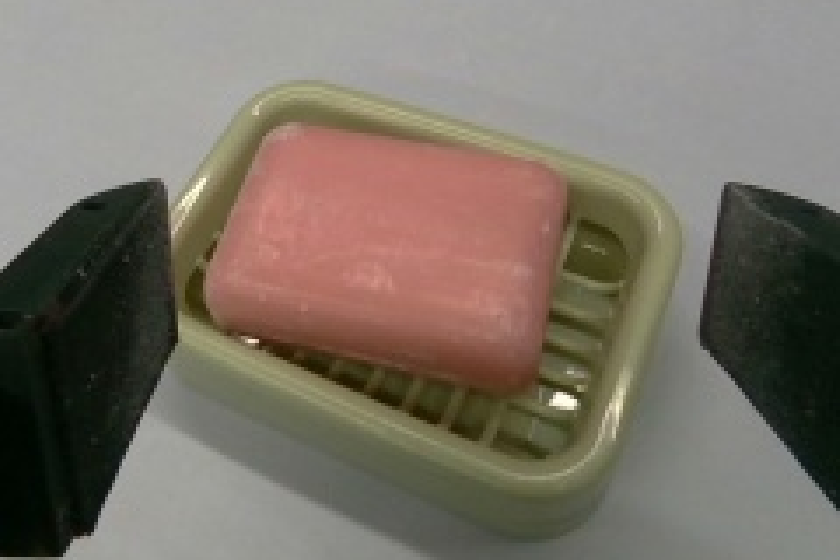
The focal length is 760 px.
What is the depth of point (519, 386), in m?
0.161
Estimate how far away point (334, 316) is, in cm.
16.4
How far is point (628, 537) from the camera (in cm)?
17.3
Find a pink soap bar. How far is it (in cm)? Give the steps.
Location: (386, 260)
Endpoints: (232, 214), (550, 285)
Size in pixels = √((550 - 232)² + (285 - 214)²) = 326 px
Physical size ≈ 7.3 cm
Depth = focal length × physical size / size in pixels = 760 × 7.3 / 326 = 17.0 cm
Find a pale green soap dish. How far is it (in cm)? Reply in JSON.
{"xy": [505, 456], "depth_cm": 15.7}
